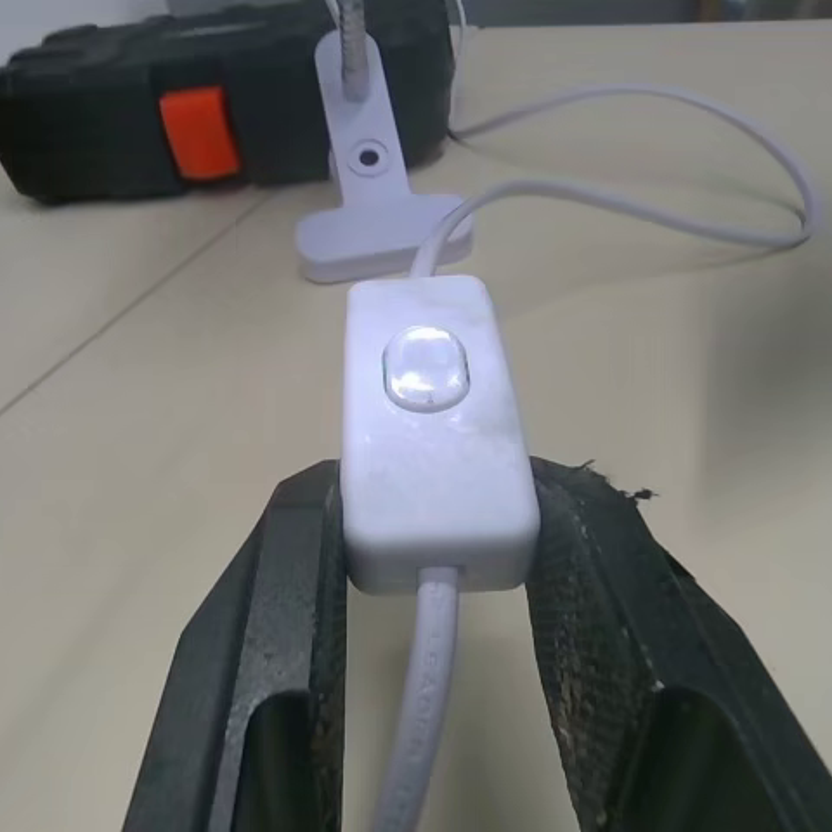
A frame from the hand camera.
Q: Give me the width of the small white switch located at (427,377), please. Reply in plain English.
A: Looks like 1.1 cm.
Q: Estimate the distance between the camera and the small white switch located at (427,377). Reply in plain English.
A: Its depth is about 9.0 cm.
